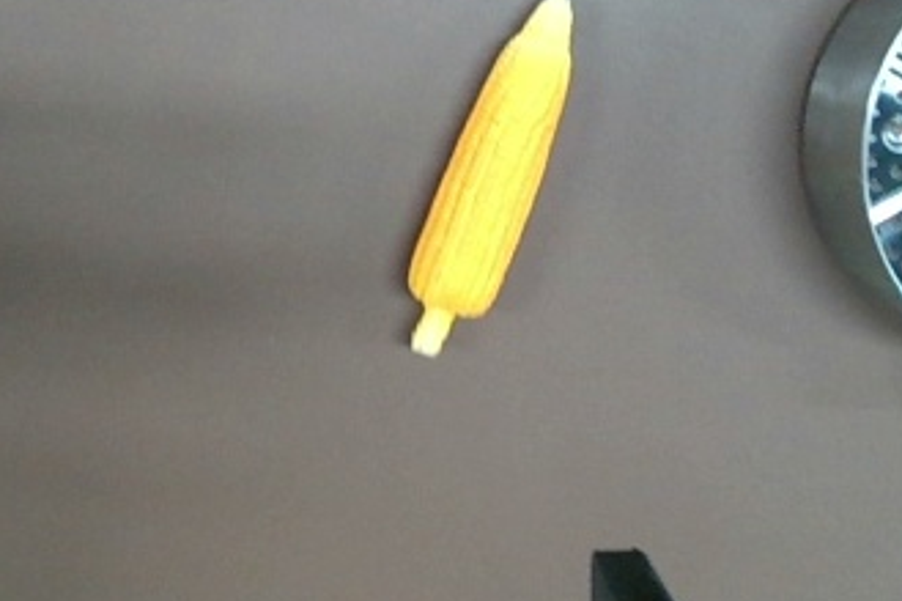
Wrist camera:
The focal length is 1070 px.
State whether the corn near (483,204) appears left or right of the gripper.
right
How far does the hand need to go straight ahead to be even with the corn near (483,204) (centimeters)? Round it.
40
